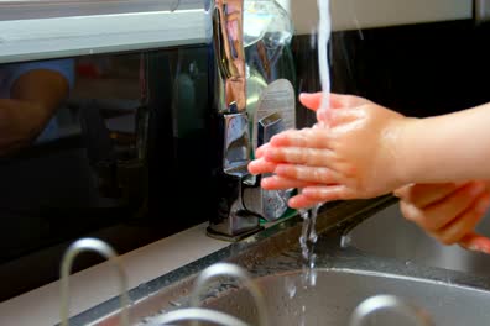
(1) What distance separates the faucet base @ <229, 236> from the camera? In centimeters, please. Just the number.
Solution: 94.7
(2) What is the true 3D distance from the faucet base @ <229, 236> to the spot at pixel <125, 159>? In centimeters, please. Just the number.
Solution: 10.8
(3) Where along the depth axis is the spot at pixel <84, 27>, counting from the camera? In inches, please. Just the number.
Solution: 35.5
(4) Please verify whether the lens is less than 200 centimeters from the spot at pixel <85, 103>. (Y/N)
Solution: Y
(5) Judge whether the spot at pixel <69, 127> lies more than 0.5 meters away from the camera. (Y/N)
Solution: Y
